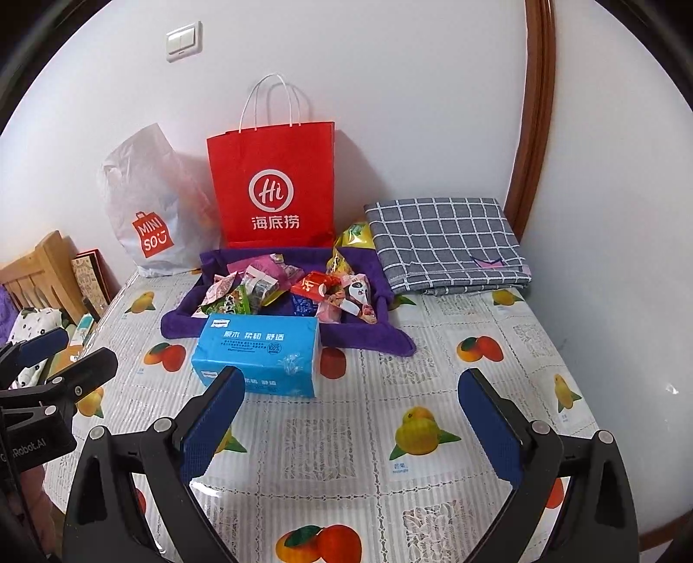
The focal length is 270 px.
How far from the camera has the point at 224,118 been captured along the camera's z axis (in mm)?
424

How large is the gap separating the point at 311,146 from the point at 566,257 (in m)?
0.575

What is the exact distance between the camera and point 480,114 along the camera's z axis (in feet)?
1.481

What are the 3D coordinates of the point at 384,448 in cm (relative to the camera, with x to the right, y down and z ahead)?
(3.6, 16.9, 26.0)

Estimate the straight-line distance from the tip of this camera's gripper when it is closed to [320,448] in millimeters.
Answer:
188

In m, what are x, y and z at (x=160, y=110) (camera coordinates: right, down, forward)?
(-0.429, -0.416, 0.372)

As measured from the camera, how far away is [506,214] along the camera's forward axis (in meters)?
0.602

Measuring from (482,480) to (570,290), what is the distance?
460 millimetres

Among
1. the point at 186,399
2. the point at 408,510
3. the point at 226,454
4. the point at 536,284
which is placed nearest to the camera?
the point at 408,510

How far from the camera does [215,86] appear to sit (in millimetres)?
372

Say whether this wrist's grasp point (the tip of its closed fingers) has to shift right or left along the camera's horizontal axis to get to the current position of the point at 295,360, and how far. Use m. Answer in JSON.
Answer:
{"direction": "left", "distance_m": 0.063}

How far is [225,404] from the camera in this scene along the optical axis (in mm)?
87

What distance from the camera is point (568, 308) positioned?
0.452 metres

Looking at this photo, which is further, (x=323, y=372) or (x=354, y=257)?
(x=354, y=257)

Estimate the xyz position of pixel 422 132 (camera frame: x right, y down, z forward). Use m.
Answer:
(0.153, -0.353, 0.487)

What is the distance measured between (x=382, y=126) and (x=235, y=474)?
634 millimetres

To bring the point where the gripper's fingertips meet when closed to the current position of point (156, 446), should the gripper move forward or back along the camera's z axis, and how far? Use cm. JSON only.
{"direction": "back", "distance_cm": 7.8}

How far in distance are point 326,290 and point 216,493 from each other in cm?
31.9

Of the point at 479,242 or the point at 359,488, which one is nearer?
the point at 359,488

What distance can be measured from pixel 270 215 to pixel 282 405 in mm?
342

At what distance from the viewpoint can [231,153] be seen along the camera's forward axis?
1.267 ft

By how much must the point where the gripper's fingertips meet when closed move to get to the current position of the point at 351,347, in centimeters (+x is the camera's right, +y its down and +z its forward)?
(-0.2, 3.8, 24.3)

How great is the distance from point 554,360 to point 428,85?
579mm

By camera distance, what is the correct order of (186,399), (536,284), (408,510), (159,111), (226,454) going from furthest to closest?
(536,284)
(159,111)
(186,399)
(226,454)
(408,510)

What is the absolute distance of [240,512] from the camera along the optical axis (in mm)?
189

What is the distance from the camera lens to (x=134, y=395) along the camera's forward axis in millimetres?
274

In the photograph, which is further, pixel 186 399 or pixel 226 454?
pixel 186 399
